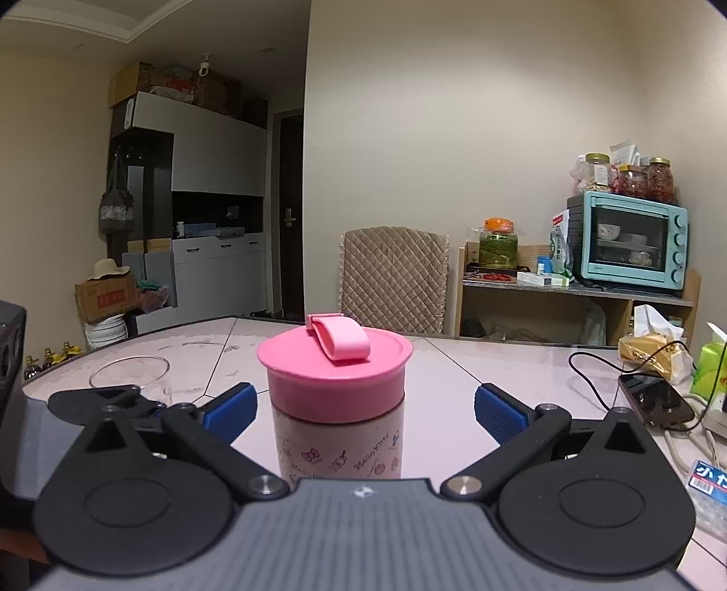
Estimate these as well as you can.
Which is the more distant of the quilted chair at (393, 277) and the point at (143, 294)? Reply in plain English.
Of the quilted chair at (393, 277) and the point at (143, 294), the one farther from the camera is the point at (143, 294).

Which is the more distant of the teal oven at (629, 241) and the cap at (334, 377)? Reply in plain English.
Of the teal oven at (629, 241) and the cap at (334, 377), the one farther from the camera is the teal oven.

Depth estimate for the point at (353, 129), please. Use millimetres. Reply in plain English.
From the viewpoint of this photo, the point at (353, 129) is 1379 mm away.

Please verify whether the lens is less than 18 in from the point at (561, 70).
no

